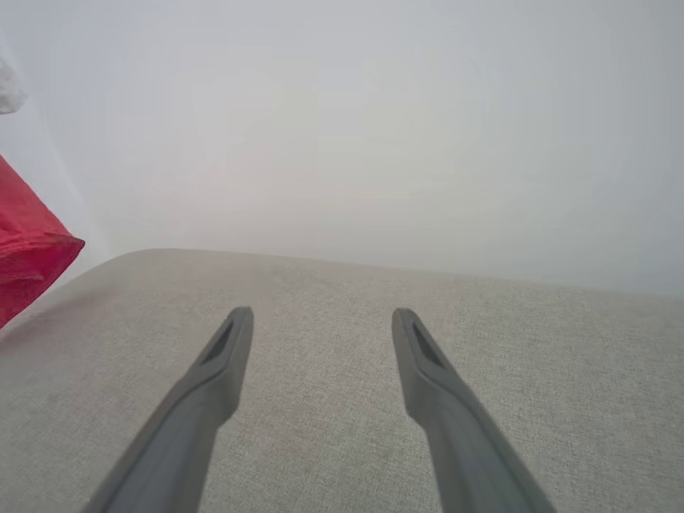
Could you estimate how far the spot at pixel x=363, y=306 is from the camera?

36.3 cm

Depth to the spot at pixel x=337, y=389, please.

27.2 cm

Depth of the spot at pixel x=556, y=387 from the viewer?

25.6 cm

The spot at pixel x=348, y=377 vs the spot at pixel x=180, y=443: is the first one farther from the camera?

yes

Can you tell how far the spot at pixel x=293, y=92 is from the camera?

52.2 cm

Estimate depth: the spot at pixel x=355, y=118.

51.3 cm

